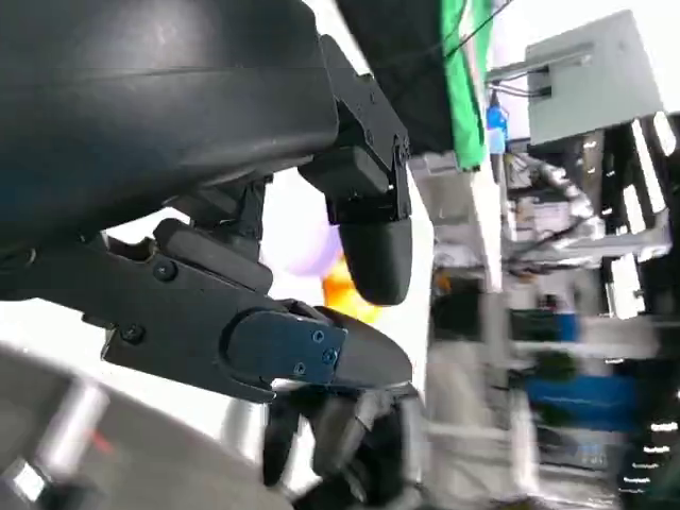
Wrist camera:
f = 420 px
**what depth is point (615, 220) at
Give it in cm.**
489.1 cm

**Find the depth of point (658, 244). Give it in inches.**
84.3 in

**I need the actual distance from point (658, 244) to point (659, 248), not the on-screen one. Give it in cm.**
2.0 cm

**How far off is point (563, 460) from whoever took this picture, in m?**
4.776 m

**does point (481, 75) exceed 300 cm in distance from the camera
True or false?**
false

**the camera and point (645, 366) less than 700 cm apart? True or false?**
true

